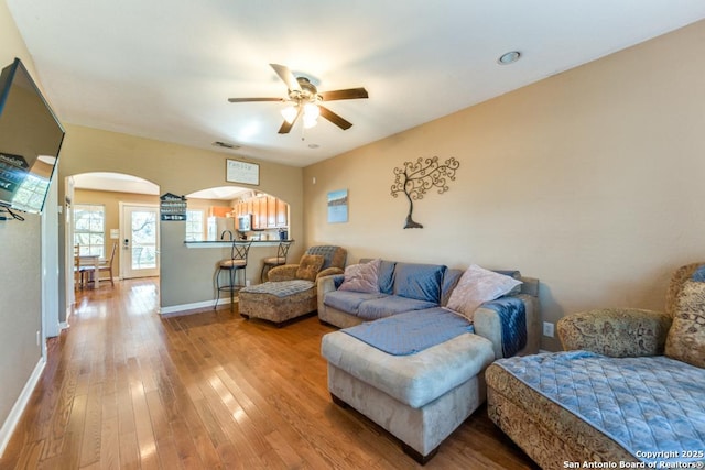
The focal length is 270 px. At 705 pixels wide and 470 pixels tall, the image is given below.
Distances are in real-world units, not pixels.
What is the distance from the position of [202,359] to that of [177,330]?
1.06 meters

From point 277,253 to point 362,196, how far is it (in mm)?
2117

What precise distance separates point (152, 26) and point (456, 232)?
3.22 metres

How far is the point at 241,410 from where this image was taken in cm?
186

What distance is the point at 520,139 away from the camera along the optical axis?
266 centimetres

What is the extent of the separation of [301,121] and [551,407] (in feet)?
11.2

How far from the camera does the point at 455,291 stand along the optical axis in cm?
261

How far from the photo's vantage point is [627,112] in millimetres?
2104

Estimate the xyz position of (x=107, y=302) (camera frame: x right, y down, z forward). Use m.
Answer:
(-4.39, 1.20, 4.82)

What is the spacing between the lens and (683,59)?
1900 mm

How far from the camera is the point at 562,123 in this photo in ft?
7.88

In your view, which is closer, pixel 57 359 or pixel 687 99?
pixel 687 99

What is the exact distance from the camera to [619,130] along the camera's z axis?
7.00 ft

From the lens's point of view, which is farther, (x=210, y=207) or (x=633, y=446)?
(x=210, y=207)

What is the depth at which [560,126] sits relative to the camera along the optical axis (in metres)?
2.42

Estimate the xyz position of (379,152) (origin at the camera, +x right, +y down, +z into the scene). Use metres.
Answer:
(0.41, -1.24, 4.05)

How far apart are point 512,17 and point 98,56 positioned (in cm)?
309

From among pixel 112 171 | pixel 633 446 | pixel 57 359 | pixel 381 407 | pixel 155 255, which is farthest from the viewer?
pixel 155 255

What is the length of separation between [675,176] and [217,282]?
546 centimetres

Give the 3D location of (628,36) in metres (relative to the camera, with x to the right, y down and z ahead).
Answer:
(2.03, -1.46, 1.98)

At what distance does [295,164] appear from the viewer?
534 cm

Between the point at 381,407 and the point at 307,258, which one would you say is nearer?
the point at 381,407

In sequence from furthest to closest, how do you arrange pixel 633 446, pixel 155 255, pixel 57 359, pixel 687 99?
pixel 155 255
pixel 57 359
pixel 687 99
pixel 633 446
